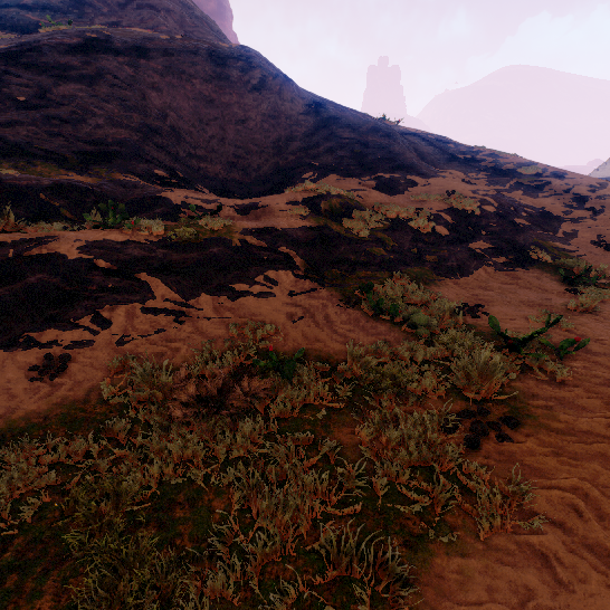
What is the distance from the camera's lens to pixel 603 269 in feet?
29.0

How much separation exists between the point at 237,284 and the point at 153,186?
18.7 feet

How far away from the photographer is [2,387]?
3.89 m

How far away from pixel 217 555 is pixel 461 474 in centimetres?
194

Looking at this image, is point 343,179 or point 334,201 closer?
point 334,201

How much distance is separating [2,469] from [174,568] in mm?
1938

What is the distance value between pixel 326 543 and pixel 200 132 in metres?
15.0

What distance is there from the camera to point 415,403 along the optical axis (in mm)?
3920

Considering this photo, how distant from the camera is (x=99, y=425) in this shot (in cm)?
344

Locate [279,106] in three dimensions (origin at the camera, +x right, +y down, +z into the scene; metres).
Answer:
(-1.22, -9.42, 16.74)

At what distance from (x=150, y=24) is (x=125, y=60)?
14.6 meters

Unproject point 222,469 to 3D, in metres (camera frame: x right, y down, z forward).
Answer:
(-0.69, 1.38, 3.00)

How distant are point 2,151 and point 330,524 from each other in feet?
37.9

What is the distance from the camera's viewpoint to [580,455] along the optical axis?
3161 mm

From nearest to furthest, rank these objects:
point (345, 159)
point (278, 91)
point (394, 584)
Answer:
point (394, 584) < point (345, 159) < point (278, 91)

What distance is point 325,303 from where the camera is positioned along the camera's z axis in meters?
6.65

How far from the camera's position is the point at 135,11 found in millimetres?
24595

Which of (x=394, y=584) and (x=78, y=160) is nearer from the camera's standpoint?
(x=394, y=584)

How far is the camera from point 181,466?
2914mm

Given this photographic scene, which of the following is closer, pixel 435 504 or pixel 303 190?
pixel 435 504

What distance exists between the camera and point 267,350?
508 centimetres

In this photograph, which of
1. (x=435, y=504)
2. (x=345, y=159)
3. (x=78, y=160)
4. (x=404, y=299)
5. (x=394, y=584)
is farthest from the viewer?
(x=345, y=159)

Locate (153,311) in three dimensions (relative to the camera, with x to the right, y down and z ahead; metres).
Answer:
(-2.36, 0.09, 5.47)
